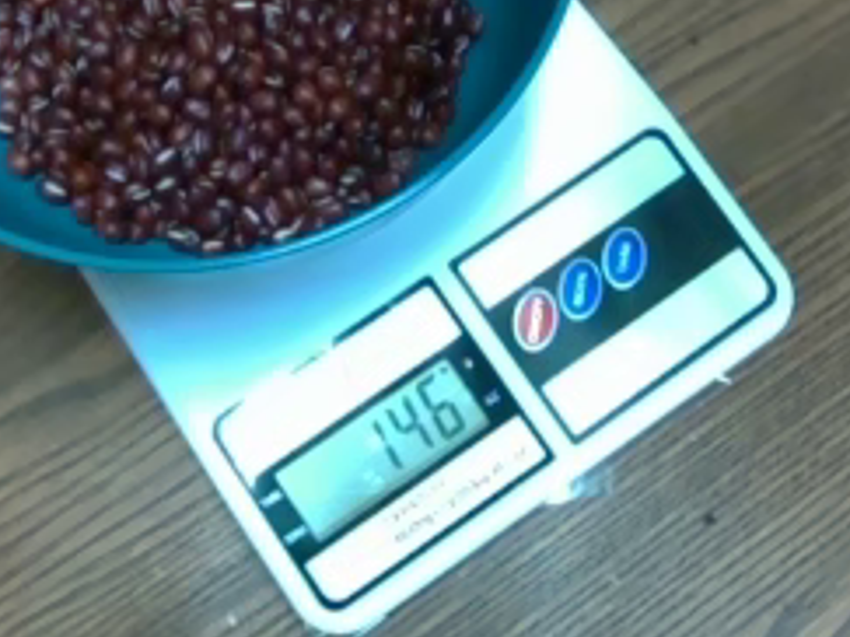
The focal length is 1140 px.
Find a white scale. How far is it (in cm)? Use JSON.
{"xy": [407, 372], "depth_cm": 29.1}
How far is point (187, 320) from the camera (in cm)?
29.5
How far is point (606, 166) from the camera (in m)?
0.302
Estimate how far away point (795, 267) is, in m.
0.314
